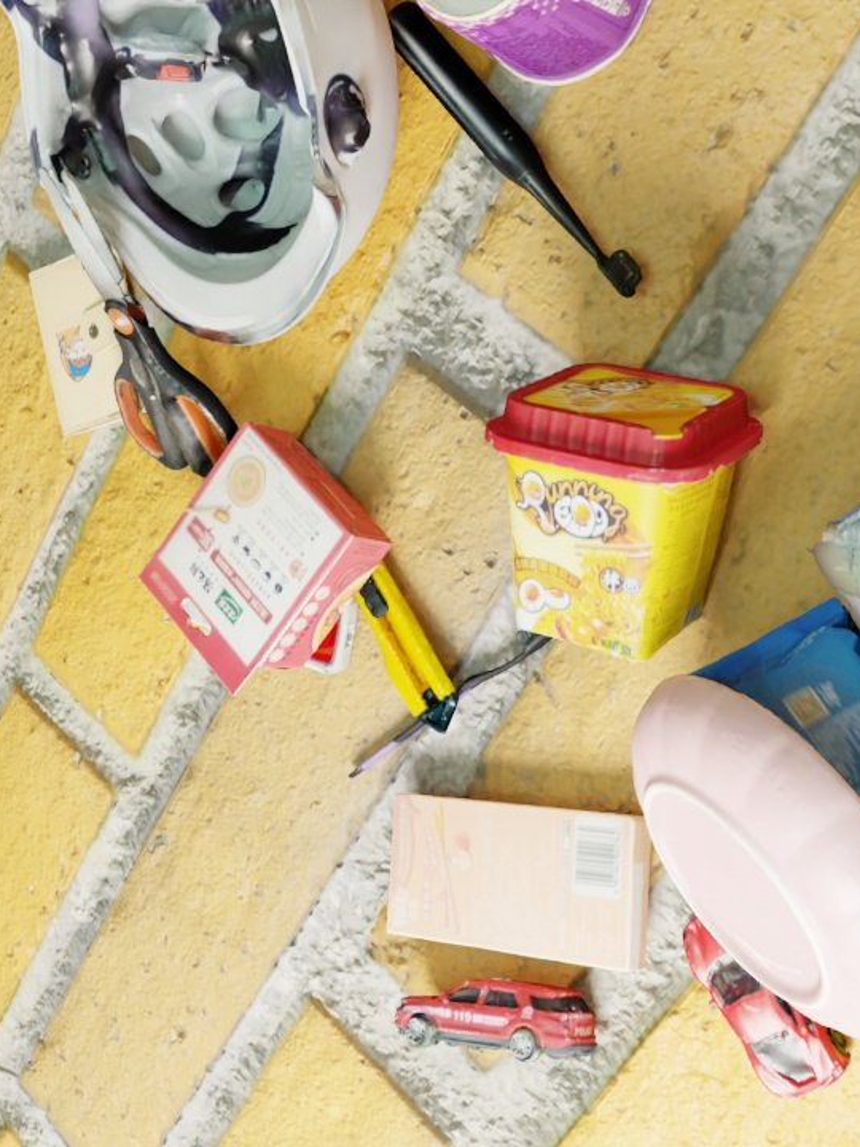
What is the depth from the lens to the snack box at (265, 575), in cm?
88.5
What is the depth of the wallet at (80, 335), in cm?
98.6
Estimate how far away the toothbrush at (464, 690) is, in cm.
86.2
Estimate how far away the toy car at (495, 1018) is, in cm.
84.9
